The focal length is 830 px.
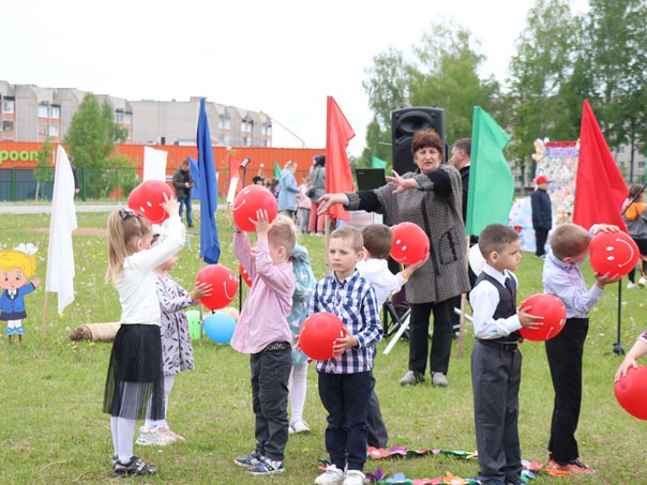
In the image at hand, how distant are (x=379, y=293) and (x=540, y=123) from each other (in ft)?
167

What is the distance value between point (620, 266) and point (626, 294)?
8.93 meters

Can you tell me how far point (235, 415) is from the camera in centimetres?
630

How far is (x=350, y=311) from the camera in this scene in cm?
467

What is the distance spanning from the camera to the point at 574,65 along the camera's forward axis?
54.0 m

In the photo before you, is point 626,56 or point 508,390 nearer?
point 508,390

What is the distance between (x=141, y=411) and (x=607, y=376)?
15.7 ft

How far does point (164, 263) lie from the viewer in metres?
5.28

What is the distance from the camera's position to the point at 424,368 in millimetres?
7463

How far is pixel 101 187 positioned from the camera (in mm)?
43665

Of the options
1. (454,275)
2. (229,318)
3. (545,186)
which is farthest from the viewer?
(545,186)

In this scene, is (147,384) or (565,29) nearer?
(147,384)

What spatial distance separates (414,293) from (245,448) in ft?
8.14

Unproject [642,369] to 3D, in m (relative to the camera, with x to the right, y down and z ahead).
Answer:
(1.65, 0.66, 4.24)

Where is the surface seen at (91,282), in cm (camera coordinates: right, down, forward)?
(-347, 59, 1242)

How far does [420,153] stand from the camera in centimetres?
711

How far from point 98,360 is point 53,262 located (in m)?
1.16

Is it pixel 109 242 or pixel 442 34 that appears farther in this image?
pixel 442 34

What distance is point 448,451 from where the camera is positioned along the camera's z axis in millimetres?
5370

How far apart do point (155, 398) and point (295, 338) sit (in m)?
1.11

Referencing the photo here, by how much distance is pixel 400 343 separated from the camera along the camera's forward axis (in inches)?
368

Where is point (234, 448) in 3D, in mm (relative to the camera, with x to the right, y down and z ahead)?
(-596, 1371, 5510)

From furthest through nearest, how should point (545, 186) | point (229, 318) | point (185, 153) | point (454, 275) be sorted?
point (185, 153) → point (545, 186) → point (229, 318) → point (454, 275)
